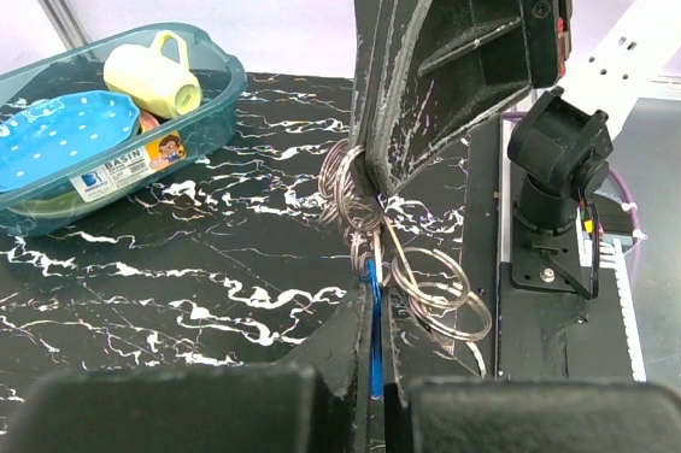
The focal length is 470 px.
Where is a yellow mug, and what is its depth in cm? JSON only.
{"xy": [162, 86], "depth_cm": 60.8}
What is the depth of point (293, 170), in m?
0.595
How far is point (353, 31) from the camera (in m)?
0.713
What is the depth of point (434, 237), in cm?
52.3
